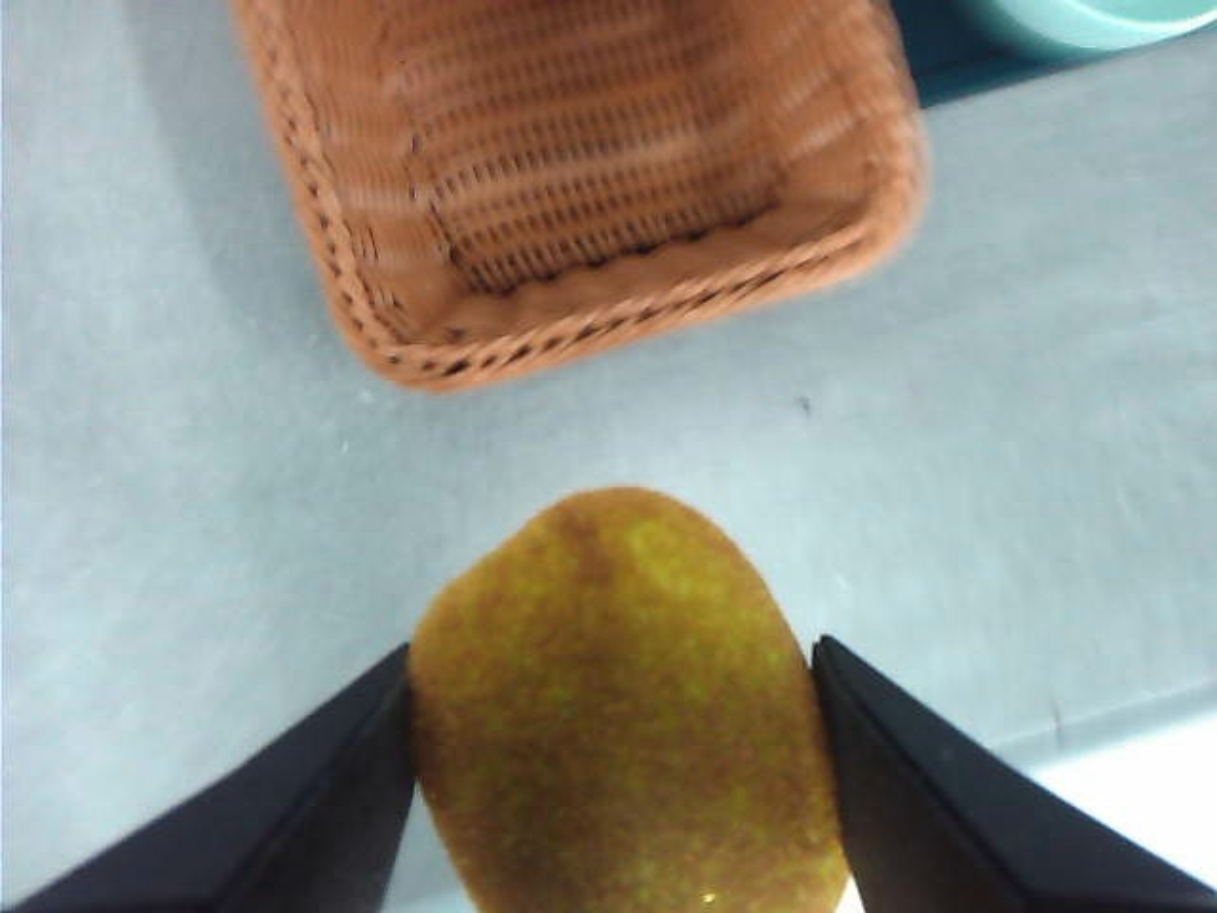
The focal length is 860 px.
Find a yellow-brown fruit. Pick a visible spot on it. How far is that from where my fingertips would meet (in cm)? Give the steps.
Where the fingertips would meet: at (629, 665), depth ≈ 12.3 cm
Yellow-brown fruit: at (628, 714), depth ≈ 10.2 cm
Forward = object depth - fingertip depth = 10.2 - 12.3 = -2.1 cm
Right of the fingertips ≈ 0.0 cm
Down from the fingertips ≈ 0.1 cm
Distance = √(forward² + right² + down²) = √((-2.1)² + 0.0² + 0.1²) = 2.1 cm
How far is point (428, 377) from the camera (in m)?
0.281
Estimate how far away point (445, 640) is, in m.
0.107
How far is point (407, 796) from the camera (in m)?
0.109
